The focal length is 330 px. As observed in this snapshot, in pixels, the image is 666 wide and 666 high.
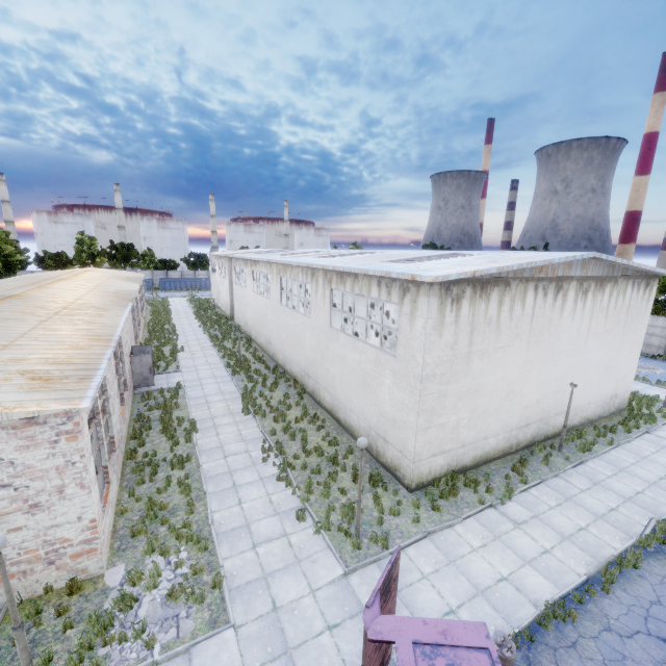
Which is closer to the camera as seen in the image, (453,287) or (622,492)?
(453,287)

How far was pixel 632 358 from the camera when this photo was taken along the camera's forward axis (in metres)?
18.7

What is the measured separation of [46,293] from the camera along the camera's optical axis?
21.8 m

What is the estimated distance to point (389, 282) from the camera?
12516 mm

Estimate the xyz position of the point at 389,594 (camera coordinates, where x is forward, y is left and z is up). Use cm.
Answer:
(643, -109, -505)

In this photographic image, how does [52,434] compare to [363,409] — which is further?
[363,409]

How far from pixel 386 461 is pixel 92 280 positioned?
1302 inches

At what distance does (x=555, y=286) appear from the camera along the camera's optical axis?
1384 centimetres

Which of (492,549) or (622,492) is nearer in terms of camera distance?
(492,549)

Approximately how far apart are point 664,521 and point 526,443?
507 centimetres

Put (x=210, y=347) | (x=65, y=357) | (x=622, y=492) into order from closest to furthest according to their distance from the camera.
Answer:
(x=65, y=357)
(x=622, y=492)
(x=210, y=347)

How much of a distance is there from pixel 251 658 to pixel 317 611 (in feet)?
5.74

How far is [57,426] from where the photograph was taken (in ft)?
26.0

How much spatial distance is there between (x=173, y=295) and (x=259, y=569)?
62705mm

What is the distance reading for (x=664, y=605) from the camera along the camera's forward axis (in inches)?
343

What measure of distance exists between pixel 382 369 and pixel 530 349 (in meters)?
6.38

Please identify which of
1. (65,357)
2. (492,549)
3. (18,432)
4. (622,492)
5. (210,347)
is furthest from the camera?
(210,347)

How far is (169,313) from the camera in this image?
1688 inches

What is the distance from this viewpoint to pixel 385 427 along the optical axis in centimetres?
1359

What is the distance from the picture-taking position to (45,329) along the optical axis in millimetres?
13805

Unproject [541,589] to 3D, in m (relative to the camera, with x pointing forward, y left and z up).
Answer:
(8.99, -5.63, -6.93)

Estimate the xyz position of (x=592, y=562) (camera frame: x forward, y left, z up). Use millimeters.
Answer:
(9883, -7706, -6810)

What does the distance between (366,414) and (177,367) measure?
643 inches
